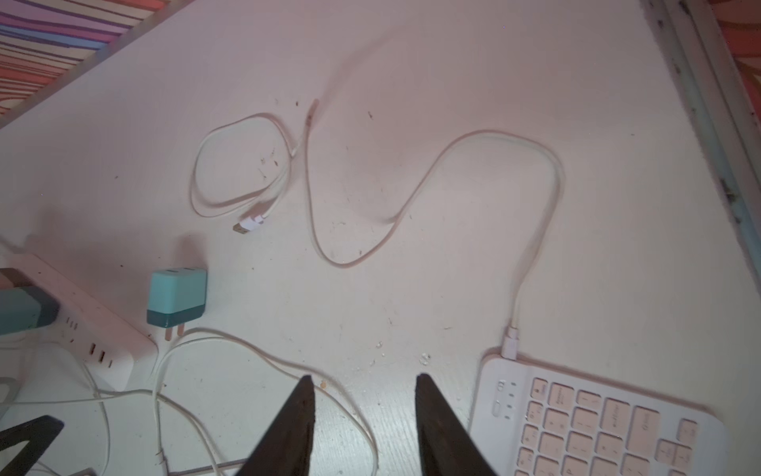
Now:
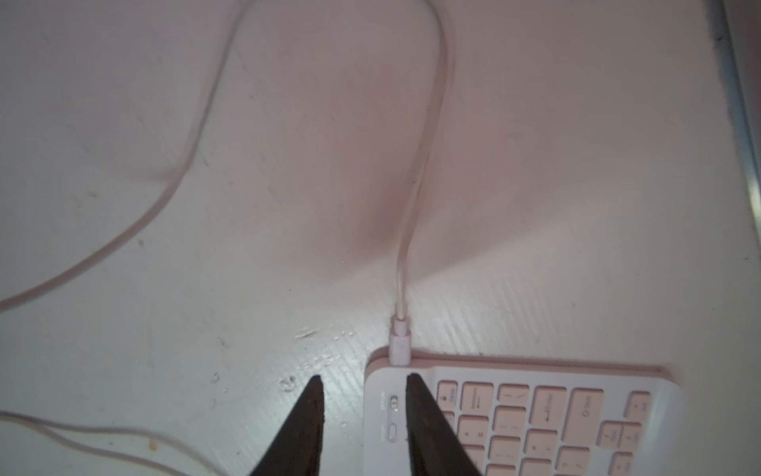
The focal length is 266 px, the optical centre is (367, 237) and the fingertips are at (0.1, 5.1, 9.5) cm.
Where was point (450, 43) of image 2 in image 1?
[561, 180]
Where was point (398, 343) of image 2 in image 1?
[510, 343]
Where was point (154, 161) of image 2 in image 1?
[382, 211]
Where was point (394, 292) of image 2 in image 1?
[509, 311]
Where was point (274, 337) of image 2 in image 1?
[424, 325]
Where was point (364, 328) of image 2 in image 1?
[485, 331]
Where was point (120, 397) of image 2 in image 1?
[314, 344]
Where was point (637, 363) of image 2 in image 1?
[686, 399]
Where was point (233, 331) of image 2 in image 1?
[399, 316]
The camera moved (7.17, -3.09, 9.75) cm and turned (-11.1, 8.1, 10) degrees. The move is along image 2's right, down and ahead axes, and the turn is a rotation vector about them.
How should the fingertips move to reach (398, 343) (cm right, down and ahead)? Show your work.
Match in image 1: (510, 343)
Lens distortion: small
With the camera's turn undone = (510, 343) rotated by (11.1, -8.1, -10) degrees = (470, 262)
Parallax in y = 262 - 343 = -81 px
Pixels from centre = 262 - 237 = 25 px
Depth = (focal length · move down - pixels from centre · move ahead) / parallax = (266 · (-3.09) - 25 · 9.75) / (-81) = (-821.94 - 243.75) / (-81) = -1065.69 / (-81) = 13.2 cm
Right of the camera ≈ 1.5 cm
Down from the camera ≈ 4.9 cm
From the fingertips = (right, down, depth) - fingertips = (1.5, 4.9, 13.2) - (0.1, 5.1, 9.5) = (1.4, -0.2, 3.7) cm
Between the fingers? no
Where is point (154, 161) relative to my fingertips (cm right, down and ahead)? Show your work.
Match in image 1: (382, 211)
Lens distortion: small
With the camera's turn undone = (382, 211) rotated by (11.1, -8.1, -10) degrees = (335, 158)
Parallax in x = 335 - 154 = 181 px
Pixels from centre = 335 - 367 = -32 px
Depth = (focal length · move right - pixels from centre · move ahead) / parallax = (266 · 7.17 - (-32) · 9.75) / 181 = (1907.22 - (-312)) / 181 = 2219.22 / 181 = 12.3 cm
Right of the camera ≈ -9.9 cm
Down from the camera ≈ -3.3 cm
From the fingertips = (right, down, depth) - fingertips = (-9.9, -3.3, 12.3) - (0.1, 5.1, 9.5) = (-10.0, -8.4, 2.8) cm
Between the fingers? no
